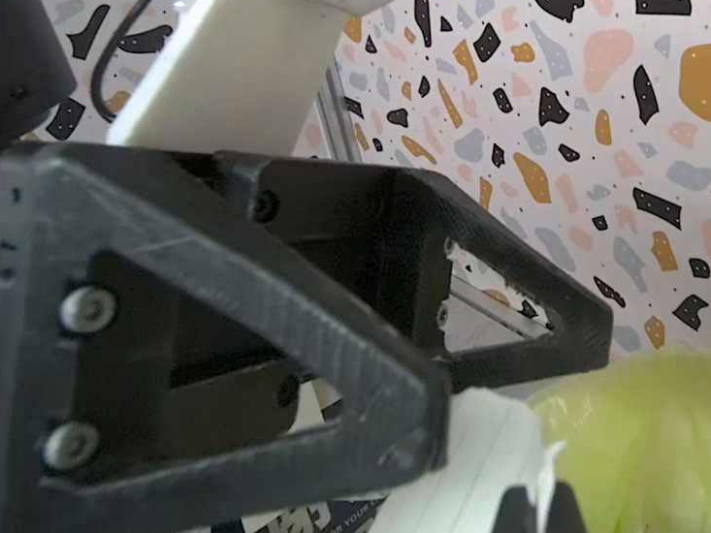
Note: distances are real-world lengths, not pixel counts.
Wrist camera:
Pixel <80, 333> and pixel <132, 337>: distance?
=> 0.3 inches
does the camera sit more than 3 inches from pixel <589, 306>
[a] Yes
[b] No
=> a
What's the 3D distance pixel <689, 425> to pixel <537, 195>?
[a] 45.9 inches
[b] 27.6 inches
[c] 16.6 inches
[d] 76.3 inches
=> c
